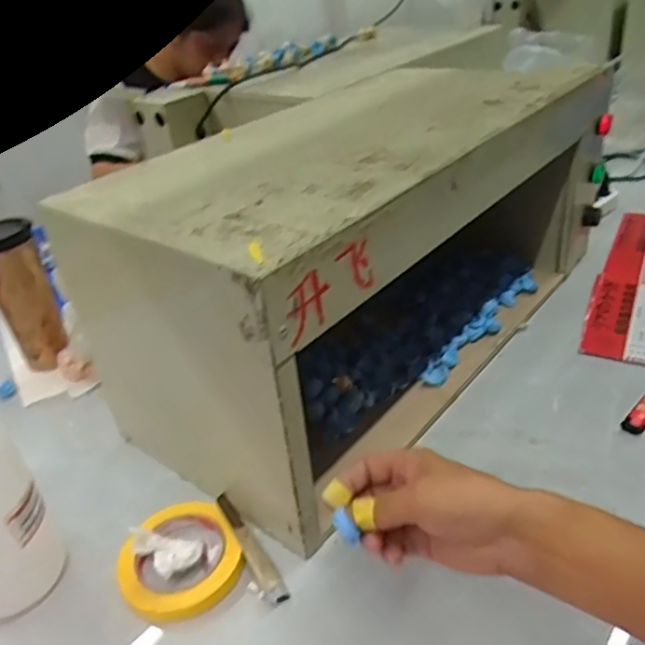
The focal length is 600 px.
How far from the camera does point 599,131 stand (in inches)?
30.74

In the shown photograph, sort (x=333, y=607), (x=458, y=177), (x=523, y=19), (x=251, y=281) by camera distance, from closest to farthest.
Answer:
(x=251, y=281) < (x=333, y=607) < (x=458, y=177) < (x=523, y=19)

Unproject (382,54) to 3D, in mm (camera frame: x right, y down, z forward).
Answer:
(105, -466, 1047)

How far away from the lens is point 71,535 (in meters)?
0.57

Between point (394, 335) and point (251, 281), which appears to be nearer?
point (251, 281)

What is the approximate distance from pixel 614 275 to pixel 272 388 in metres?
0.59

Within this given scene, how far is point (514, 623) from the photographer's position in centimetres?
45.9

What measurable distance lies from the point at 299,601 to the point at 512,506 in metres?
0.20

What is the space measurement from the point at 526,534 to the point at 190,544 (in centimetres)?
28.2

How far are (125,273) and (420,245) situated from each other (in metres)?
0.25

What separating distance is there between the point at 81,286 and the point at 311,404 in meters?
0.26

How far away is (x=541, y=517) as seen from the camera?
0.40 meters

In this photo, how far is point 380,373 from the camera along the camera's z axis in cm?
70.0

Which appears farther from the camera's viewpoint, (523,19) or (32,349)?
(523,19)

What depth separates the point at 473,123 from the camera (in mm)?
607

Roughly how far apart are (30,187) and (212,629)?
6.234 feet

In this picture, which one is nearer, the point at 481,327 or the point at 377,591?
the point at 377,591

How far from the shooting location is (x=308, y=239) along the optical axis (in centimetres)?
41.9

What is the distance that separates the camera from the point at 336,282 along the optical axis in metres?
0.44

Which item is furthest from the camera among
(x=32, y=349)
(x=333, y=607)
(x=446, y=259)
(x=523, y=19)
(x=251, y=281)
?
(x=523, y=19)

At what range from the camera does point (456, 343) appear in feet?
2.37

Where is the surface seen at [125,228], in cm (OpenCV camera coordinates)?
(-15.1, -7.2, 46.2)

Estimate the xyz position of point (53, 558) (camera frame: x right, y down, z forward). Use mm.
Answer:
(-241, 212, 540)
